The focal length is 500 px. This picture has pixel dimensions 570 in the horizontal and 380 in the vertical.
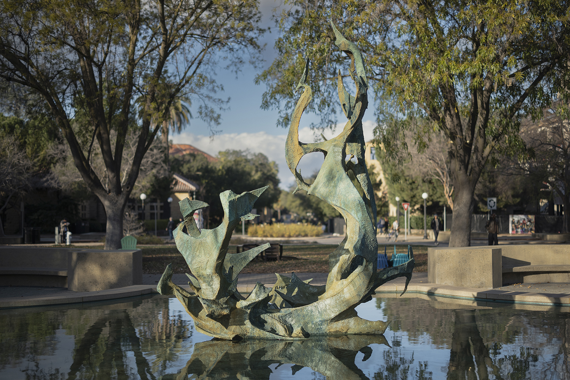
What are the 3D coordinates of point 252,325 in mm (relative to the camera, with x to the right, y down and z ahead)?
(-420, 1726, 6332)

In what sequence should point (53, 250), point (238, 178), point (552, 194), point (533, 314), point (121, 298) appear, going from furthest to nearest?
1. point (238, 178)
2. point (552, 194)
3. point (53, 250)
4. point (121, 298)
5. point (533, 314)

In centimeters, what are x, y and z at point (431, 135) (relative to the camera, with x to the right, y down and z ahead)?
(995, -367, 3356)

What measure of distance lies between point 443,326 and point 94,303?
20.4ft

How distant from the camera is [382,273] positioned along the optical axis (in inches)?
261

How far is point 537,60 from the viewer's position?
1422 centimetres

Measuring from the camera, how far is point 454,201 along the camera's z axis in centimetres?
1530

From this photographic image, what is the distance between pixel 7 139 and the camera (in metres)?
31.7

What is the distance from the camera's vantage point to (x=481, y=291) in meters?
9.29

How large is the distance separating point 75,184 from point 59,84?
21.4 m

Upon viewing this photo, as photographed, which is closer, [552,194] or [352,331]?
[352,331]

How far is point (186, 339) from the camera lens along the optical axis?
6.63 meters

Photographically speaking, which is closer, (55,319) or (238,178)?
(55,319)

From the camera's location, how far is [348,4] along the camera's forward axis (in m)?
14.5

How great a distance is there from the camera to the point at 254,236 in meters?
38.0

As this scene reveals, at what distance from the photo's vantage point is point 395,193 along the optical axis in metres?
46.2

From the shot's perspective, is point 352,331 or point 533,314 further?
point 533,314

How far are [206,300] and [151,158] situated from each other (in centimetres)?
2958

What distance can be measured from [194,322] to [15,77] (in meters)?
13.5

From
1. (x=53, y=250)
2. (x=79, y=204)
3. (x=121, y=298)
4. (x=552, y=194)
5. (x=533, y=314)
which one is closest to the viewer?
(x=533, y=314)

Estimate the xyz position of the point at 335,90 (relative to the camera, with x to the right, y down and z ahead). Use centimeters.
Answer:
(171, -340, 1688)

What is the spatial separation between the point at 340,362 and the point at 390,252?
17.2 metres

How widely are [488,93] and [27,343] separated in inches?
503
